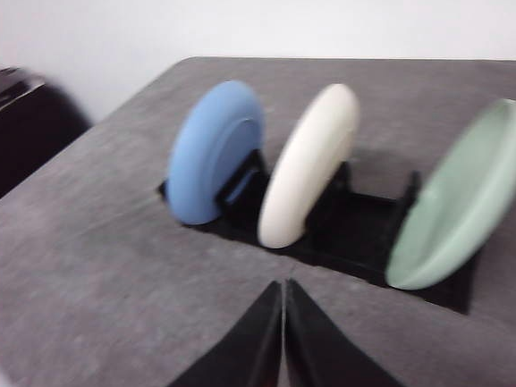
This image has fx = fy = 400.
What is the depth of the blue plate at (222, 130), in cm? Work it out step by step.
True size ≈ 18.4 cm
Edges: (173, 215), (249, 88)
Size in pixels = √((249 − 173)² + (215 − 88)²) = 148 px
Distance from the camera = focal length × true size ÷ size in pixels = 400 × 18.4 ÷ 148 = 49.7 cm
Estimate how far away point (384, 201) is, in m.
0.508
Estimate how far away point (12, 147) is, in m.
1.531
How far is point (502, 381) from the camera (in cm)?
34.5
